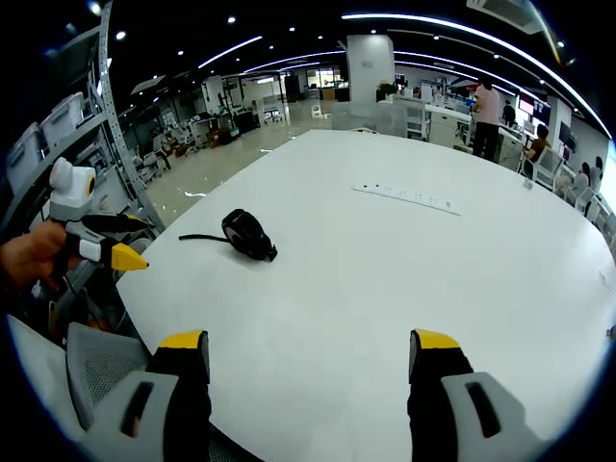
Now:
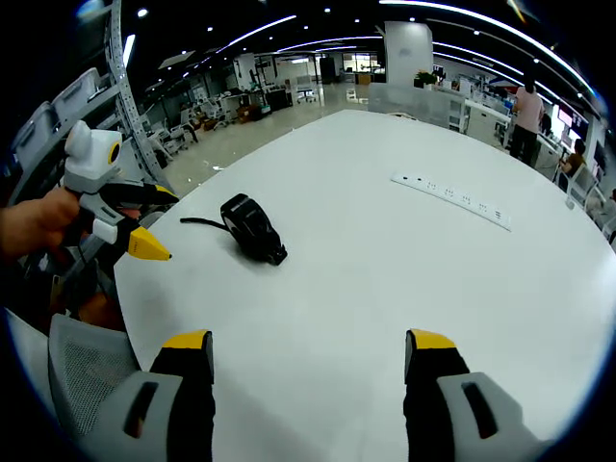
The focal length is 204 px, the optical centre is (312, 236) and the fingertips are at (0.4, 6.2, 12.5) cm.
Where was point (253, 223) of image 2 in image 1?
[251, 230]
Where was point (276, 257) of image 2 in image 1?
[270, 255]
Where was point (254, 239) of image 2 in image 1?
[252, 242]
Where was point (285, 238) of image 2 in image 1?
[273, 241]
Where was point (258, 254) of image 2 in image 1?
[256, 254]
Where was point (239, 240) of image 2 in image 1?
[238, 247]
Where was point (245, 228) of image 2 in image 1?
[245, 234]
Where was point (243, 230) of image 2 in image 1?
[243, 236]
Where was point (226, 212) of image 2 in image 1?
[228, 223]
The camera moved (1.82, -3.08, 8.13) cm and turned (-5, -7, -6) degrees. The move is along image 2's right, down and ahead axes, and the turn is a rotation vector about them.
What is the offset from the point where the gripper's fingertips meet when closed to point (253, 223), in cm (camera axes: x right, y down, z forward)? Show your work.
Same point in image 1: (251, 230)
Lens distortion: small
Corrected for the turn = (251, 230) rotated by (5, 7, 6) degrees = (279, 208)
Parallax in x = 279 - 253 = 26 px
Pixels from centre = 279 - 312 = -33 px
Depth = (focal length * move right - pixels from centre * move ahead) / parallax = (204 * 1.82 - (-33) * 8.13) / 26 = (371.28 - (-268.29)) / 26 = 639.57 / 26 = 24.6 cm
Right of the camera ~ -7.4 cm
Down from the camera ~ -1.6 cm
From the fingertips = (right, down, depth) - fingertips = (-7.4, -1.6, 24.6) - (0.4, 6.2, 12.5) = (-7.8, -7.8, 12.1) cm
Would the fingertips close on that exact spot? no
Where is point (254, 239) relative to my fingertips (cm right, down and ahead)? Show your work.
Same point in image 1: (252, 242)
Lens distortion: small
Corrected for the turn = (252, 242) rotated by (5, 7, 6) degrees = (279, 219)
Parallax in x = 279 - 254 = 25 px
Pixels from centre = 279 - 312 = -33 px
Depth = (focal length * move right - pixels from centre * move ahead) / parallax = (204 * 1.82 - (-33) * 8.13) / 25 = (371.28 - (-268.29)) / 25 = 639.57 / 25 = 25.6 cm
Right of the camera ~ -7.5 cm
Down from the camera ~ 0.3 cm
From the fingertips = (right, down, depth) - fingertips = (-7.5, 0.3, 25.6) - (0.4, 6.2, 12.5) = (-7.9, -5.9, 13.1) cm
Would the fingertips close on that exact spot? no
